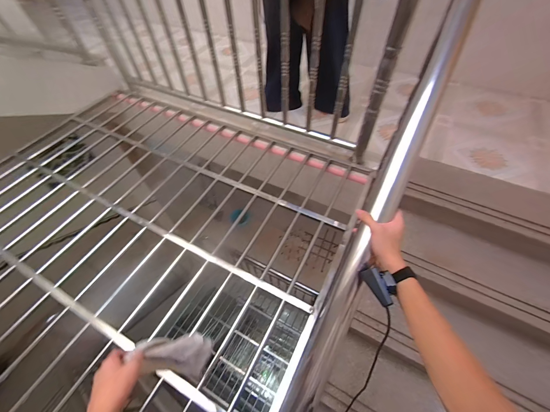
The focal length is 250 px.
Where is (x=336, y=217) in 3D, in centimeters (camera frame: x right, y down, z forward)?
(33.9, 6.4, 136.2)

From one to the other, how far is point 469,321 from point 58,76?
8.577 feet

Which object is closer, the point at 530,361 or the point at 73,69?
the point at 530,361

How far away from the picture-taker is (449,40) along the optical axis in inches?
21.39

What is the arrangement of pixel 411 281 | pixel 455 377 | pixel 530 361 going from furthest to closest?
pixel 530 361 > pixel 411 281 > pixel 455 377

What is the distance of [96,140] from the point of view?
1533mm

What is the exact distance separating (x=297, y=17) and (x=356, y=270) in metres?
0.958

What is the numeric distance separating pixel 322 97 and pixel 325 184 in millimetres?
560

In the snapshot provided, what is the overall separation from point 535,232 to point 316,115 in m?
1.257

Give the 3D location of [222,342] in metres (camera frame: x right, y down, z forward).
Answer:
(-0.177, 0.460, 0.839)

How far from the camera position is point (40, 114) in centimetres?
153.7

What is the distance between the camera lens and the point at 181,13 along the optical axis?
117.0 centimetres

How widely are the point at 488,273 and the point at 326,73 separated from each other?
1.380 m

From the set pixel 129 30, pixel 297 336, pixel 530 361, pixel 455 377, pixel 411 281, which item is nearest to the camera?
pixel 455 377

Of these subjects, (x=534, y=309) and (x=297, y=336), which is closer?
(x=297, y=336)

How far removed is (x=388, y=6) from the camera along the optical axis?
1.313m

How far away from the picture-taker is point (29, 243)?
3.511ft

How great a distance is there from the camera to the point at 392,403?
109.0 cm

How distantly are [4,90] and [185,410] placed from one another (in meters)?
1.840

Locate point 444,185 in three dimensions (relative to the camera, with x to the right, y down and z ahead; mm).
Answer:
(862, -103, 1265)

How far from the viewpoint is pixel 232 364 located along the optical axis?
2.645 feet

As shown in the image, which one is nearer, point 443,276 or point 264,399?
point 264,399

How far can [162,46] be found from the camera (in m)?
1.396
